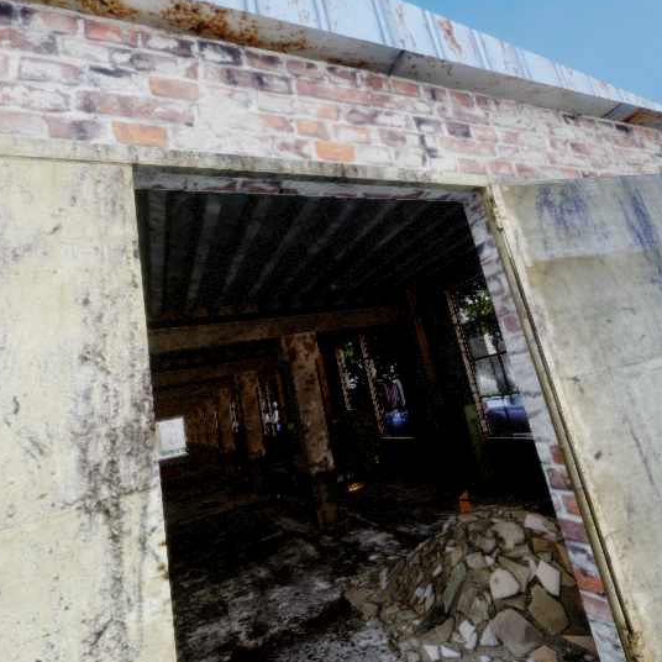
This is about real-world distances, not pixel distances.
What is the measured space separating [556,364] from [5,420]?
3.38 metres

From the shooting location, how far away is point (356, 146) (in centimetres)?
287

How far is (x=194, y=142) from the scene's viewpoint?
2.38 meters

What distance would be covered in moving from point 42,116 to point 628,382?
4.34 m

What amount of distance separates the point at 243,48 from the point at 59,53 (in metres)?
1.14

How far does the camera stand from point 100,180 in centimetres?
211

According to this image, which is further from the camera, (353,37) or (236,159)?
(353,37)

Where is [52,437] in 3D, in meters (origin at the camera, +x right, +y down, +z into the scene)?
(-1.22, 0.46, 1.79)

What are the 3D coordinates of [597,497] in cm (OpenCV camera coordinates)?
(189, 117, 287)

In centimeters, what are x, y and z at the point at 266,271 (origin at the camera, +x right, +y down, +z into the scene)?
(-101, -96, 615)

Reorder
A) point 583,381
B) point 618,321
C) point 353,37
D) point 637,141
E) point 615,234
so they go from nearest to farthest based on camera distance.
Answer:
point 353,37
point 583,381
point 618,321
point 615,234
point 637,141

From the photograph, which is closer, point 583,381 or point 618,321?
point 583,381

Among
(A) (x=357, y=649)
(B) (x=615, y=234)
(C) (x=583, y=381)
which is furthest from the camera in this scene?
(A) (x=357, y=649)

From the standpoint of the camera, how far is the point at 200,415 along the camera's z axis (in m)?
30.2

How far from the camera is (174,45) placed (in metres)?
2.48

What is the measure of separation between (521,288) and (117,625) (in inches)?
127

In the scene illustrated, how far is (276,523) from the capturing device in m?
9.20

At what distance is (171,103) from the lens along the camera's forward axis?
238cm

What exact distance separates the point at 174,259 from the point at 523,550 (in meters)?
5.49

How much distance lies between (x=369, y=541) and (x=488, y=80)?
6.76 meters

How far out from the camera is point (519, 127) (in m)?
3.74

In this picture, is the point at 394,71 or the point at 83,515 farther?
the point at 394,71

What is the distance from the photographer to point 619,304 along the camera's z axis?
10.8ft
